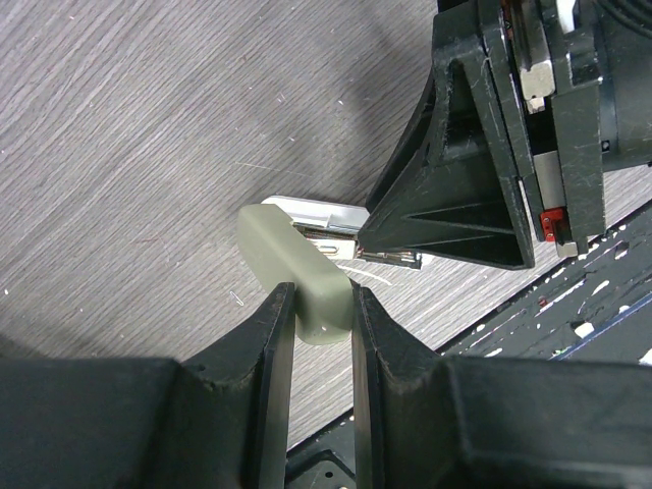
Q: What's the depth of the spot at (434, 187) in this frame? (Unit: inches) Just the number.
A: 6.0
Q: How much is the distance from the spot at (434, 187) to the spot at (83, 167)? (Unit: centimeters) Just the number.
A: 19.8
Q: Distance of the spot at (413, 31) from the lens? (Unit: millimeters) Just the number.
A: 217
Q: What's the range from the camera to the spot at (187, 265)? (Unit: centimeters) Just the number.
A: 25.2
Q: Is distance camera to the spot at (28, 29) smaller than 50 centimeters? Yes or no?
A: Yes
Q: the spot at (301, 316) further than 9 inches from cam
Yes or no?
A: No
